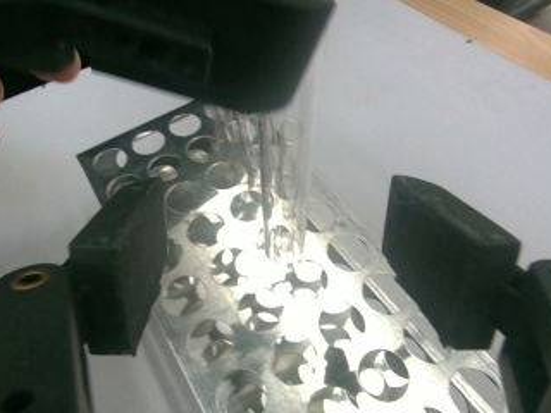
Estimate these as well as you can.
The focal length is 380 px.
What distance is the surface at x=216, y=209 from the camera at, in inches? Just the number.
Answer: 7.1
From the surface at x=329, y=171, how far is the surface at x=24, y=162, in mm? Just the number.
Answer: 247
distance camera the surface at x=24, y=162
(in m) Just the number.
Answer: 0.292
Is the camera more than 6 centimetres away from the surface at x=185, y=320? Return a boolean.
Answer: True
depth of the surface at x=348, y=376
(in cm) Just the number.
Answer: 13.9
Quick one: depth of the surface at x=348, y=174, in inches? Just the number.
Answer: 11.3
